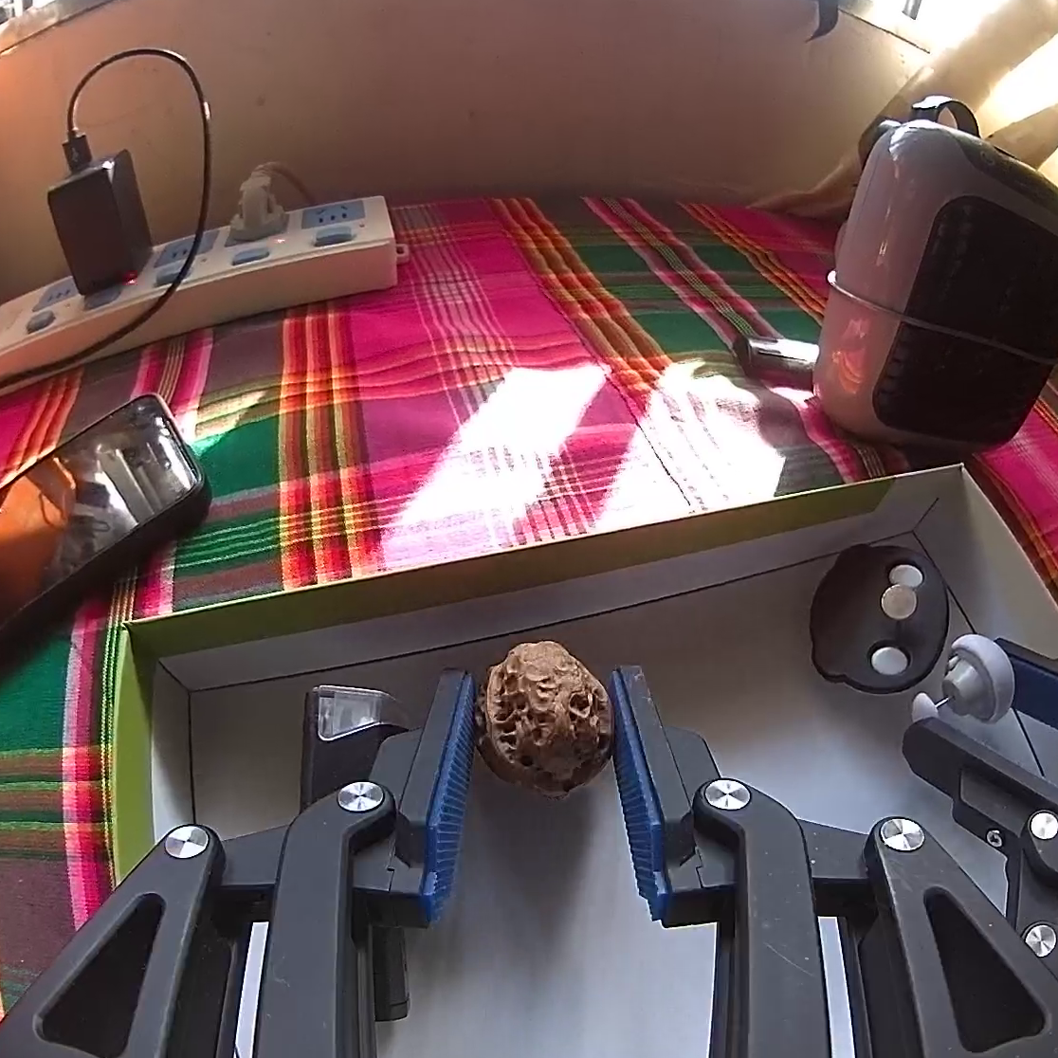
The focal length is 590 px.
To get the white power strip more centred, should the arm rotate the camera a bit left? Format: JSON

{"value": "yes"}

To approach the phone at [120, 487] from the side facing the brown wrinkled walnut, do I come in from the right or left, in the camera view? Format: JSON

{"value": "right"}

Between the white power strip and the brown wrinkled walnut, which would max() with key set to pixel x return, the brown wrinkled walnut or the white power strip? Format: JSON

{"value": "the brown wrinkled walnut"}

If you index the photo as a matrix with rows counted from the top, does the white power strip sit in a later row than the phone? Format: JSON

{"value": "no"}

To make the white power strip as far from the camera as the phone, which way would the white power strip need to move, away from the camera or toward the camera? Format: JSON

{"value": "toward the camera"}

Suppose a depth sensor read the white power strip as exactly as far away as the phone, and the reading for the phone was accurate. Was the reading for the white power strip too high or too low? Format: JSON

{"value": "too low"}

